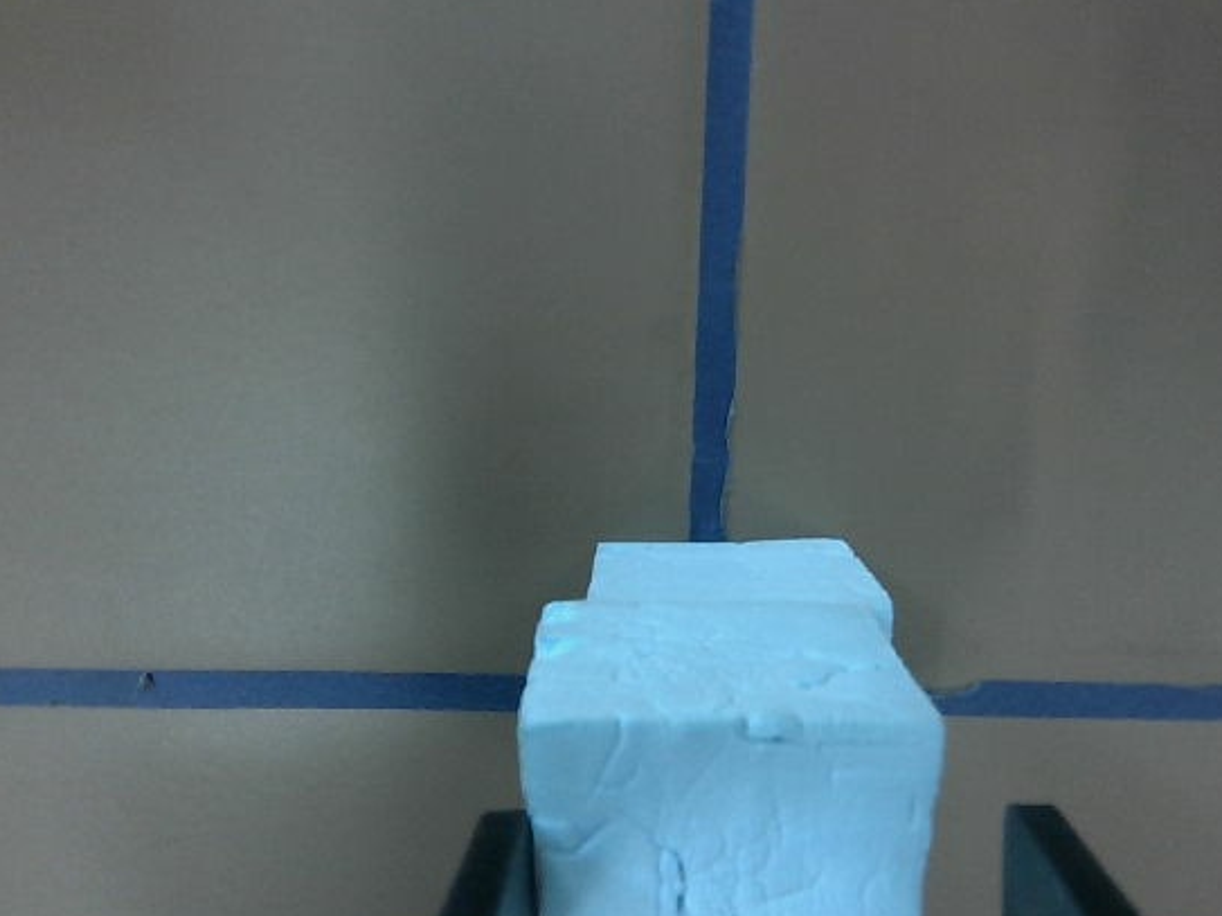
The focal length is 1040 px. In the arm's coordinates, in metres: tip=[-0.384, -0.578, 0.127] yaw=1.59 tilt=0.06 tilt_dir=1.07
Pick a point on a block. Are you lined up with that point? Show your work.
Block: pixel (734, 757)
Going straight down, the gripper lands at: (759, 835)
Offset right in the image ≈ -0.005 m
Offset up in the image ≈ 0.013 m
Image right, in the arm's axes = (cos(yaw), sin(yaw)) = (cos(1.59), sin(1.59)) = (-0.019, 1.000)
Image up, in the arm's axes = (-sin(yaw), cos(yaw)) = (-1.000, -0.019)
Move = offset right × image right + offset up × image up = -0.005 × (-0.019, 1.000) + 0.013 × (-1.000, -0.019) = (-0.013, -0.005) m
New position = tip + move = (-0.384, -0.578) + (-0.013, -0.005) = (-0.397, -0.583) m
Length of the move = √((-0.013)² + (-0.005)²) = 0.014 m
Lined up (within 0.02 m)? 0.014 < 0.02, so yes
